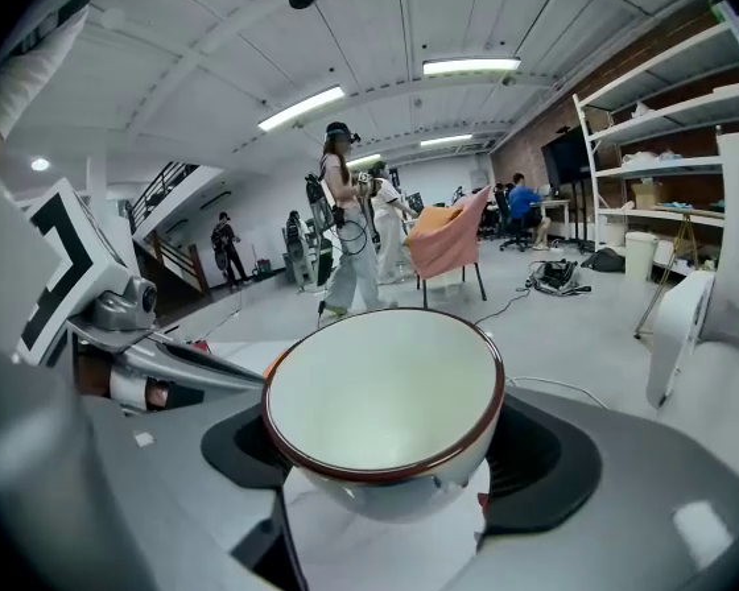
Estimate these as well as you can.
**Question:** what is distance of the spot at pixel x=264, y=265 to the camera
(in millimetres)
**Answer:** about 4658 millimetres

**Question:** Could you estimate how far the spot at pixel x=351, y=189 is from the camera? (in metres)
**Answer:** about 1.357 metres

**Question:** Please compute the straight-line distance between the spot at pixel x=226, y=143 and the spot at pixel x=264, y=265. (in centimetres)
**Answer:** about 281.2 centimetres

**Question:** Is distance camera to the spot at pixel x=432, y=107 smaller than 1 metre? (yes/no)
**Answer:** no

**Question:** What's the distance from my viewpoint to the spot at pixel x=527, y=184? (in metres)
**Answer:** about 3.252 metres

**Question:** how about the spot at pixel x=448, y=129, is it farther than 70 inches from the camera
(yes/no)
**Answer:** yes

